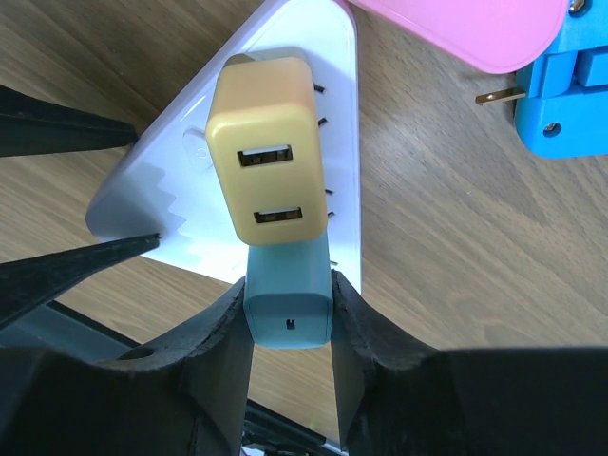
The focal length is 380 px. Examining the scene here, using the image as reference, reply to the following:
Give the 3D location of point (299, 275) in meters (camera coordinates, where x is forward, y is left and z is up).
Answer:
(0.115, 0.002, -0.014)

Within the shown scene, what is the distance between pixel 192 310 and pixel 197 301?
0.014 metres

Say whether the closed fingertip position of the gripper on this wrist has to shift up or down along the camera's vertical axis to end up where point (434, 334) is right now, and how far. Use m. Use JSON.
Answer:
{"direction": "down", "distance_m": 0.052}

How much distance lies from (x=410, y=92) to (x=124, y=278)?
23.2 centimetres

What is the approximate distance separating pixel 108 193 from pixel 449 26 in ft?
0.442

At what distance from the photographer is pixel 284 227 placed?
0.106 metres

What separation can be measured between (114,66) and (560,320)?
278 millimetres

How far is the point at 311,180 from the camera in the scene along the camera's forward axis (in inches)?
3.74

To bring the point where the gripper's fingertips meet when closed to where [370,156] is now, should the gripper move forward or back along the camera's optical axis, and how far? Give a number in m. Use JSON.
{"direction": "forward", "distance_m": 0.022}

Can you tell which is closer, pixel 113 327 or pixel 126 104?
pixel 126 104

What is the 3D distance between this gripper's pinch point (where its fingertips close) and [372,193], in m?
0.064

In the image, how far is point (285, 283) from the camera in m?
0.114

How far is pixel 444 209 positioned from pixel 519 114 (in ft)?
0.192

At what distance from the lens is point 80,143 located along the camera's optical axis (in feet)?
0.477

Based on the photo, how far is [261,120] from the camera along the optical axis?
84mm

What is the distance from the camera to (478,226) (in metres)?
0.188

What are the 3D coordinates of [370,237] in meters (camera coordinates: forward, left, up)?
(0.206, -0.035, -0.004)

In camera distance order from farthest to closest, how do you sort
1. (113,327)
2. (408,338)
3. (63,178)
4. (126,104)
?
(113,327)
(63,178)
(126,104)
(408,338)

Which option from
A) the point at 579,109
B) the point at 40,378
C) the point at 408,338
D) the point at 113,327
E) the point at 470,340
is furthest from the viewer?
the point at 113,327

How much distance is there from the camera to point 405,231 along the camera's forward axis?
19.8 centimetres

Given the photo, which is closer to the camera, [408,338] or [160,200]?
[408,338]

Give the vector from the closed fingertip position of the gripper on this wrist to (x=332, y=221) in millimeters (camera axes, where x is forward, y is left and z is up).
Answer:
(6, -16, 23)

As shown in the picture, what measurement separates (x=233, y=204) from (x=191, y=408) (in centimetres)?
5.3

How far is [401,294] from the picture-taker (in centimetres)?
23.4

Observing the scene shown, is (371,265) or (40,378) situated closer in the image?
(40,378)

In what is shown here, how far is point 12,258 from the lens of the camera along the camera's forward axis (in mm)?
280

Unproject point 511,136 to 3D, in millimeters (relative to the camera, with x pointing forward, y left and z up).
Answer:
(154, -85, 39)
